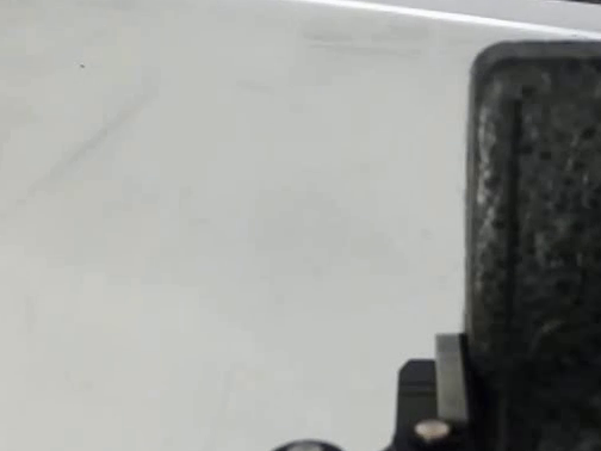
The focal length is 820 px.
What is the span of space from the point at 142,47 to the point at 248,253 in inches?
5.27

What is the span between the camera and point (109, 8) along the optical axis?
0.451m

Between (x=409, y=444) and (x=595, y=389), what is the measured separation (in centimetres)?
4.2

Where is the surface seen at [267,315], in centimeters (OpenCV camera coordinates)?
(-1.3, 3.8, 34.8)

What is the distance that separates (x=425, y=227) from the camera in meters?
0.341

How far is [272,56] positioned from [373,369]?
16.6 cm

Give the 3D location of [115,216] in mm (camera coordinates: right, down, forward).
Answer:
(-83, -3, 394)

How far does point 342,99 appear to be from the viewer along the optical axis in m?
0.382

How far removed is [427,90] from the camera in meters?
0.370

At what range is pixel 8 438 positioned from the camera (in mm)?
357

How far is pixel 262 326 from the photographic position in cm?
34.6

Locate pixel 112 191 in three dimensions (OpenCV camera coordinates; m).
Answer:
(-0.085, -0.015, 0.400)

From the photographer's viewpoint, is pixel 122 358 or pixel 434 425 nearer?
pixel 434 425

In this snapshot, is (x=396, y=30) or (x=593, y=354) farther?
(x=396, y=30)

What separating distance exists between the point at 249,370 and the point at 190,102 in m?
0.141

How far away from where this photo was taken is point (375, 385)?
319mm

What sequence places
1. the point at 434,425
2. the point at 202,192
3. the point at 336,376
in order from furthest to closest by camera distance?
1. the point at 202,192
2. the point at 336,376
3. the point at 434,425

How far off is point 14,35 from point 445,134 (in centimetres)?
24.4

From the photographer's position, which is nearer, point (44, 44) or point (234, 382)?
point (234, 382)

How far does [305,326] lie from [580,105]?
22.3 centimetres

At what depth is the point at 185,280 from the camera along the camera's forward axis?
1.206 feet

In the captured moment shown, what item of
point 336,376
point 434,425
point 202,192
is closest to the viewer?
point 434,425

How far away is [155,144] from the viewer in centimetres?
40.5
